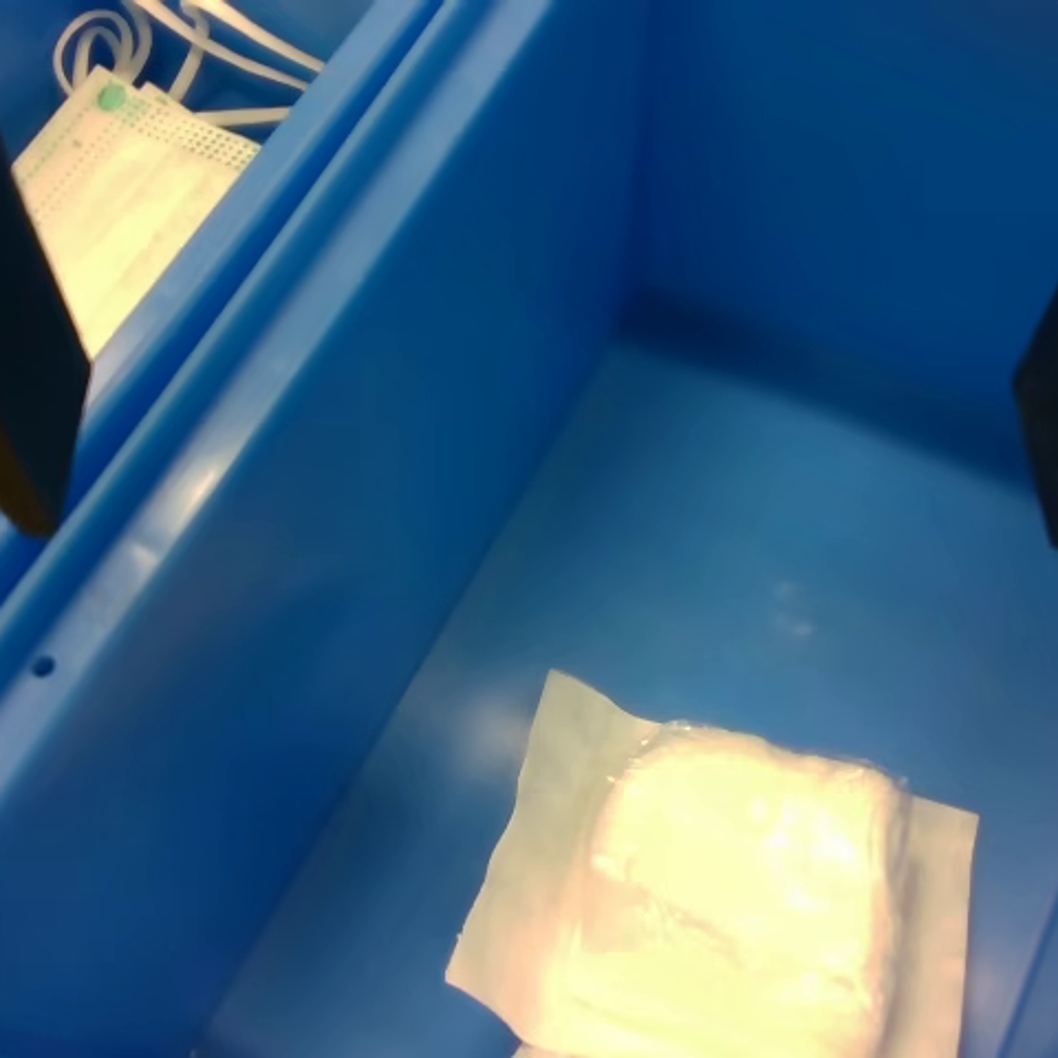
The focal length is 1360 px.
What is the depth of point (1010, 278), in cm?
25.3
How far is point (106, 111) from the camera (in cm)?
33.3
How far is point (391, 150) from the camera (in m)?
0.196
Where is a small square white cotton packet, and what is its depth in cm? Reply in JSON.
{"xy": [721, 904], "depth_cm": 22.9}
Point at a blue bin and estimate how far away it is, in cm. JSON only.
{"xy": [349, 554], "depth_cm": 22.2}
